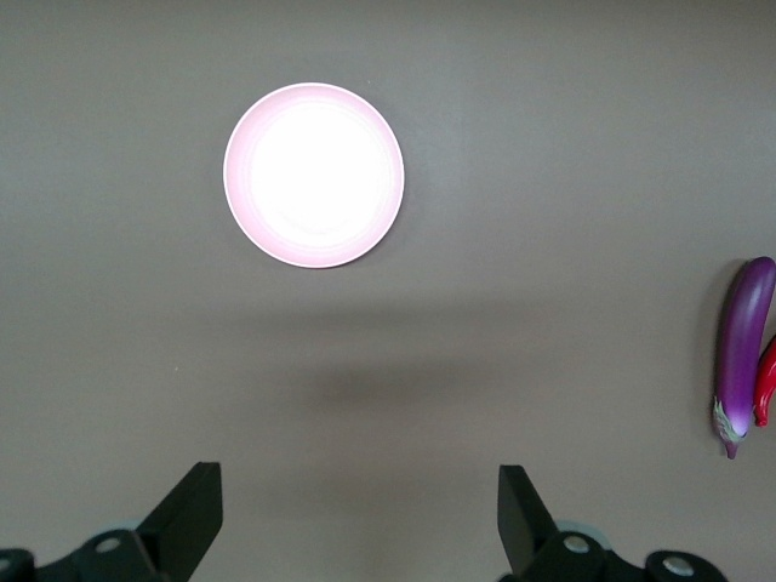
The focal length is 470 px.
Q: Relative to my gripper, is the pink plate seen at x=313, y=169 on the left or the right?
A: left
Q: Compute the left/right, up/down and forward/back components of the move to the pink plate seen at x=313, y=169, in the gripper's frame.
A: Left: 78 millimetres, up: 172 millimetres, forward: 379 millimetres.
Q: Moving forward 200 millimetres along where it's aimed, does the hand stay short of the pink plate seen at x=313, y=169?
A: Yes.
